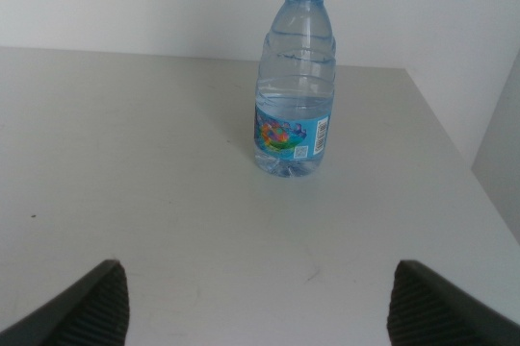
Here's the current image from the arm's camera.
> gripper to the bottle move?? left right up down fwd back
3.7 cm right, 1.7 cm up and 24.4 cm forward from the fingertips.
